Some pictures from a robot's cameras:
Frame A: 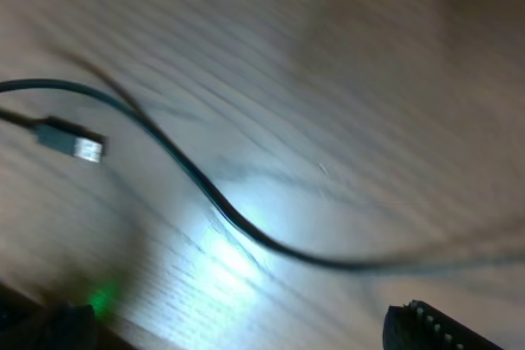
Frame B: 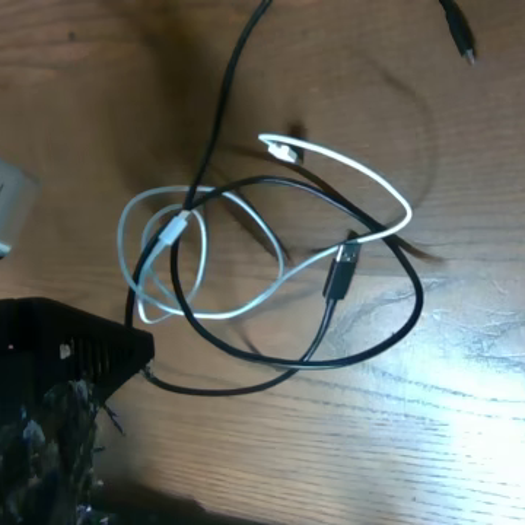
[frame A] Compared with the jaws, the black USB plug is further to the left in the image.
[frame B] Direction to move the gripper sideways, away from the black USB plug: left.
